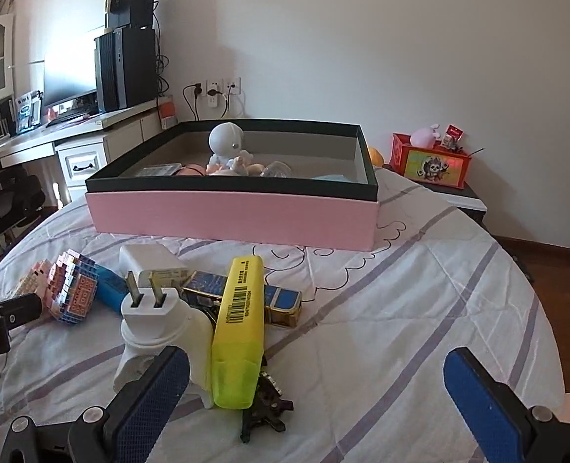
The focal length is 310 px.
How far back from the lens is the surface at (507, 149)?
Approximately 1247 millimetres.
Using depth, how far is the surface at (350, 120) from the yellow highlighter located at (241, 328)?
About 1366 millimetres, straight-line.
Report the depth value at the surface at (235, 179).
237 millimetres or so.
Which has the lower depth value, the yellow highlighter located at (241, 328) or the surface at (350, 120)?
The yellow highlighter located at (241, 328) is closer.
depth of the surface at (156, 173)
About 318 millimetres from the camera.
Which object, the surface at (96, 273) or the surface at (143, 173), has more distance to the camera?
The more distant is the surface at (143, 173).
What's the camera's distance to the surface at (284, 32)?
I'd estimate 1179 millimetres.
